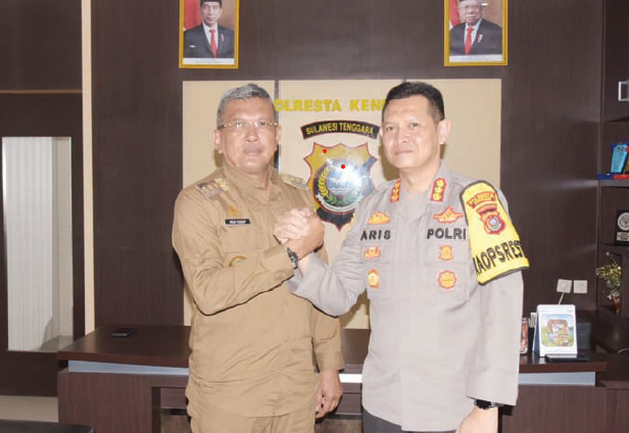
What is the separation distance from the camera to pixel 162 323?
402 cm

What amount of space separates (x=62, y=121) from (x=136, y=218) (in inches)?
38.7

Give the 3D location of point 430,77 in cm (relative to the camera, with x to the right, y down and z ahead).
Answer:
(76, -91, 384)

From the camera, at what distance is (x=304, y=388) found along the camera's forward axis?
6.43 feet

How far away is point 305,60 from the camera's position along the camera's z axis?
3.89 metres

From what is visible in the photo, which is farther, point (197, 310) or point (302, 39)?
point (302, 39)

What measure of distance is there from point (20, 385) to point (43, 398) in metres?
0.21

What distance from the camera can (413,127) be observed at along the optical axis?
165 cm

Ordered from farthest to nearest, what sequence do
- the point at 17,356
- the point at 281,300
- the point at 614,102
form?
the point at 17,356 → the point at 614,102 → the point at 281,300

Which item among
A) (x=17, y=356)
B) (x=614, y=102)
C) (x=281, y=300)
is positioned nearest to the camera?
(x=281, y=300)

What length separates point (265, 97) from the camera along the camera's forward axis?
2.02 metres

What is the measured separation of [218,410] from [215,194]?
69cm

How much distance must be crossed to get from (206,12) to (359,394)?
8.68ft

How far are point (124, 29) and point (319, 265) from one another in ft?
9.51

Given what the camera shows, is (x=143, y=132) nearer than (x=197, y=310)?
No

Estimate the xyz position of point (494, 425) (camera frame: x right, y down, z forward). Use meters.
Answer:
(0.45, 0.52, 1.47)

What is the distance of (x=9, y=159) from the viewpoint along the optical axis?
439cm

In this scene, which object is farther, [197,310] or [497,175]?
[497,175]

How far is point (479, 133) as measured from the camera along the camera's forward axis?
3822 mm

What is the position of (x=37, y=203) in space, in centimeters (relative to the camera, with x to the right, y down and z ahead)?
(-208, -10, 440)

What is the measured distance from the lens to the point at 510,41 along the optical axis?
380 centimetres

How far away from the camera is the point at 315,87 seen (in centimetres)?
389

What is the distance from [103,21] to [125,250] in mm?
1557
